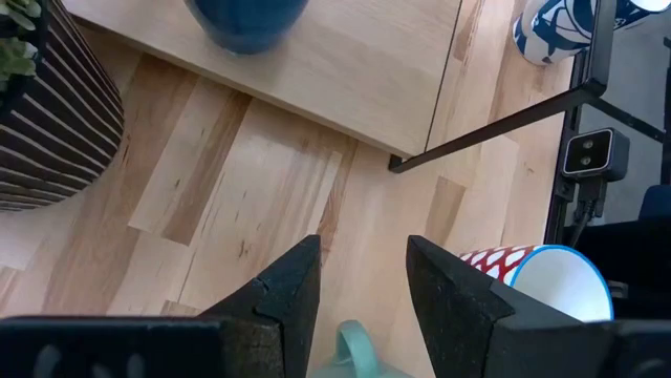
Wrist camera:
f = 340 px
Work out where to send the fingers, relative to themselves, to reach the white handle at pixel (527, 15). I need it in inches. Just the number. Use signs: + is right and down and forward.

7.4, -4.3, 11.7

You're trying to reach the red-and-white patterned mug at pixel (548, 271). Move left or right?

right

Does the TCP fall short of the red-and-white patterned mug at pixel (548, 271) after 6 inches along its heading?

no

